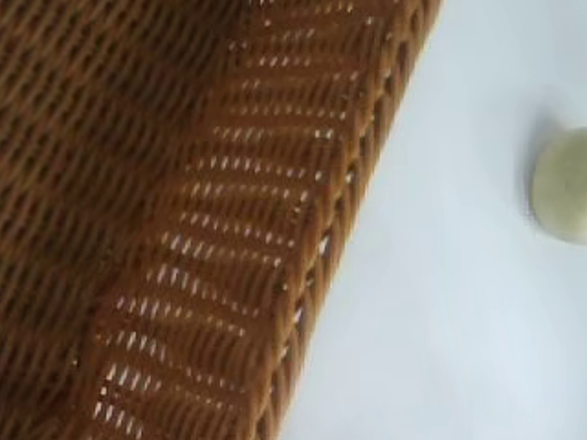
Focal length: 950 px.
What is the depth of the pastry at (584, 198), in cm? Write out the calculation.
Actual size ≈ 6.1 cm
Endpoints: (584, 129), (584, 242)
Size in the image = 242 − 129 = 113 px
Depth = focal length × actual size / size in the image = 950 × 6.1 / 113 = 51.3 cm
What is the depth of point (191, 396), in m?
0.292
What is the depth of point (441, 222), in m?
0.463
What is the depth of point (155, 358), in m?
0.309
